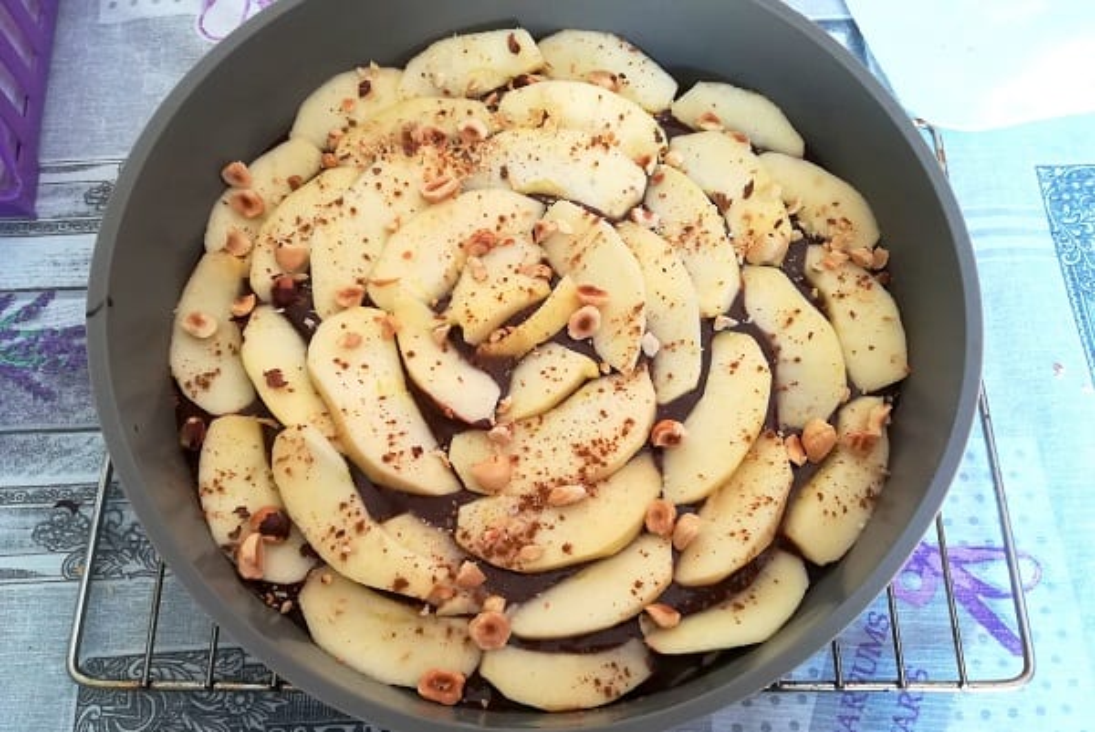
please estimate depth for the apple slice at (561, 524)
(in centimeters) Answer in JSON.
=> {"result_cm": 53.8}
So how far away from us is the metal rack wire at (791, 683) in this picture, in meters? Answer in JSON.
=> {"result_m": 0.575}
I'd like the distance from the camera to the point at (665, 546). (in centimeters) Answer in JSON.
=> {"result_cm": 53.8}
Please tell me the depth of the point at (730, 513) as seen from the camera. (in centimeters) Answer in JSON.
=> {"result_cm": 54.3}
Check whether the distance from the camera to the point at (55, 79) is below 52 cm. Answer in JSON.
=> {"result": false}
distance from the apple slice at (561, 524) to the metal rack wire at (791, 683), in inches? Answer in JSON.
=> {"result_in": 4.1}
